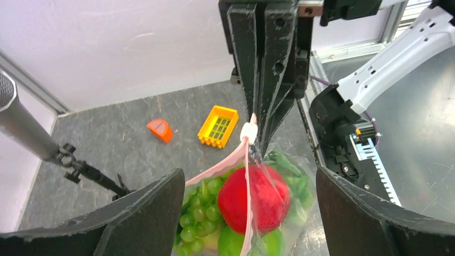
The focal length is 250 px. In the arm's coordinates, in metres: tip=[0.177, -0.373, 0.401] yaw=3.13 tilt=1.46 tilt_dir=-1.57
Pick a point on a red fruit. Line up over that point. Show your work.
Red fruit: at (270, 195)
Spot straight below the gripper: (269, 224)
Gap right in the image ≈ 0.003 m
Gap up in the image ≈ 0.021 m
Image right, in the arm's axes = (cos(yaw), sin(yaw)) = (cos(3.13), sin(3.13)) = (-1.000, 0.012)
Image up, in the arm's axes = (-sin(yaw), cos(yaw)) = (-0.012, -1.000)
Move = gap right × image right + gap up × image up = 0.003 × (-1.000, 0.012) + 0.021 × (-0.012, -1.000) = (-0.003, -0.021) m
New position = tip + move = (0.177, -0.373) + (-0.003, -0.021) = (0.174, -0.394) m
Length of the move = √((-0.003)² + (-0.021)²) = 0.021 m
Lined up before the move (within 0.02 m)? 0.021 ≥ 0.02, so no
